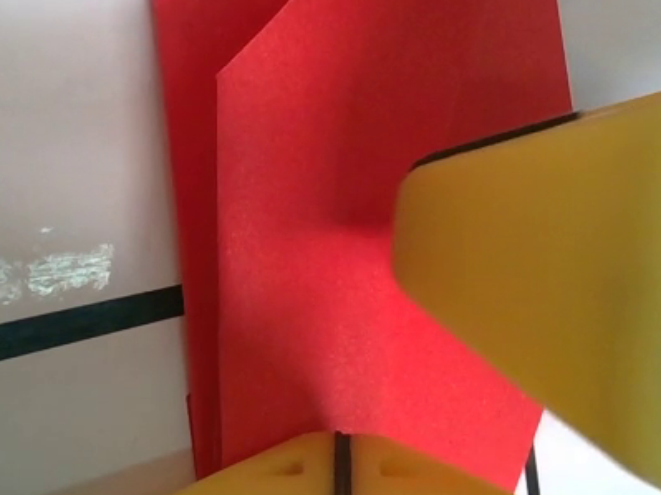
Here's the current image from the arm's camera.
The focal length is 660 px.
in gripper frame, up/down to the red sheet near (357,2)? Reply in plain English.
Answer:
It's 5.9 centimetres up.
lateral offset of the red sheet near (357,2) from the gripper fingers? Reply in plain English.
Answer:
Probably 0.2 centimetres to the right.
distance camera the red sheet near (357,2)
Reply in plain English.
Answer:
I'd estimate 10.1 centimetres.
